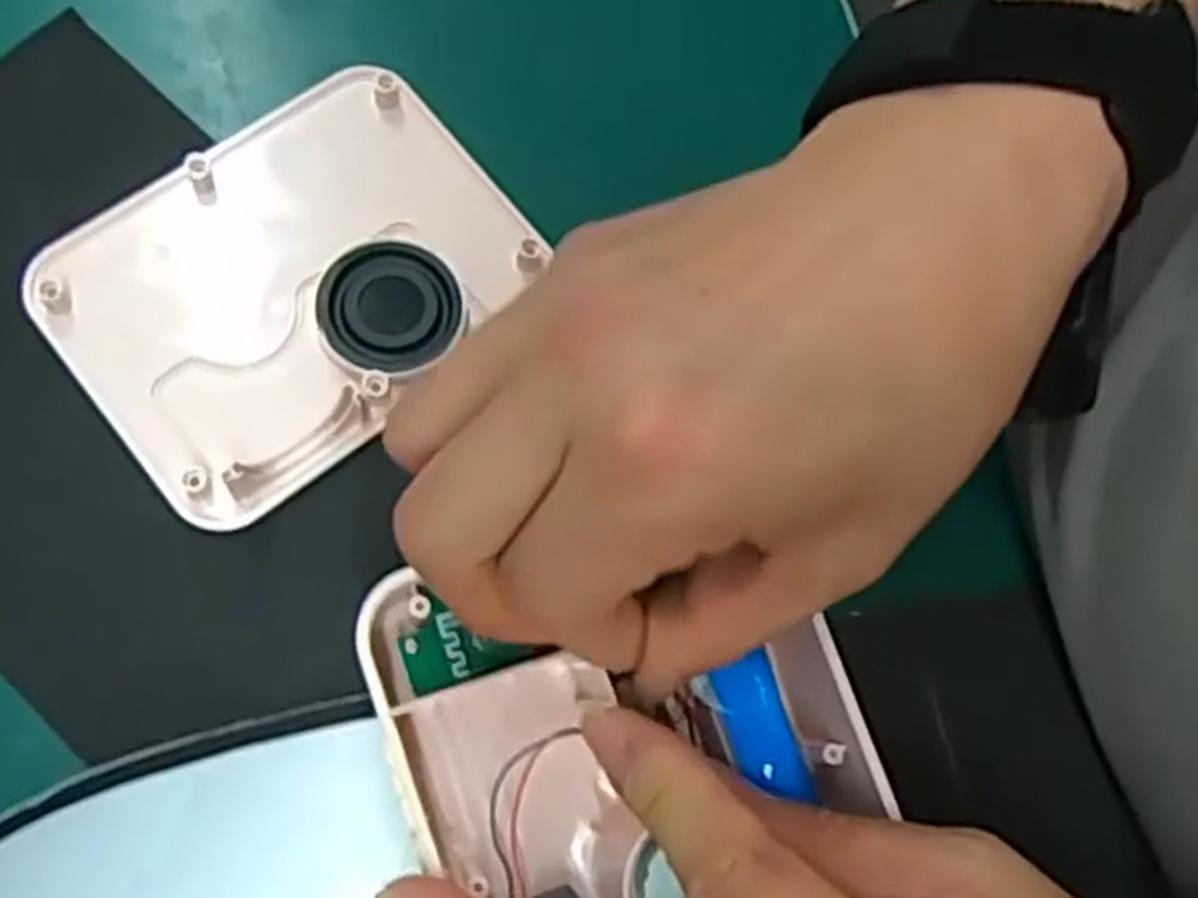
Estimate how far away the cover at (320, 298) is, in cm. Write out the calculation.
Edge pixels: (105, 419), (468, 150)
True span ≈ 12.6 cm
Apparent span = sqrt((468 - 105)^2 + (419 - 150)^2) = 452 px
Focal length ≈ 1130 px
Depth = focal length * true span / apparent span = 1130 * 12.6 / 452 = 31.5 cm
